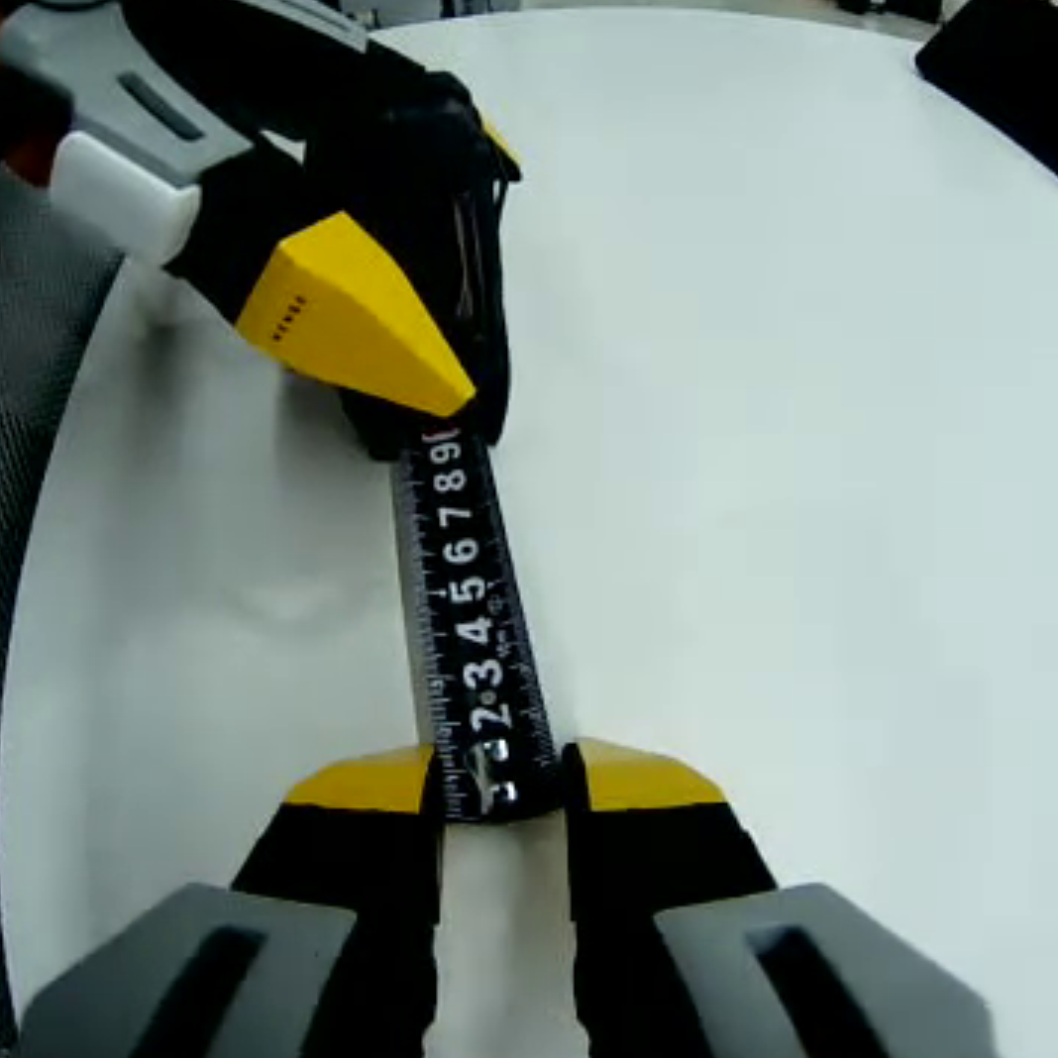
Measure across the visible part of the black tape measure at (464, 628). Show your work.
Actual size ≈ 2.4 cm
Endpoints: (410, 640), (520, 616)
Apparent size = √((520 - 410)² + (640 - 616)²) = 113 px
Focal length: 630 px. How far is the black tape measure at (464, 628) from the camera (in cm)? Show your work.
Depth = focal length × actual size / apparent size = 630 × 2.4 / 113 = 13.4 cm
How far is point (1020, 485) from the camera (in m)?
0.151
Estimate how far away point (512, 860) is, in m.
0.111
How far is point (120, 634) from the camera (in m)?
0.146
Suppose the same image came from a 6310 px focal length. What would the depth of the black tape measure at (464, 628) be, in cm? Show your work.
Depth = focal length × actual size / apparent size = 6310 × 2.4 / 113 = 134.0 cm
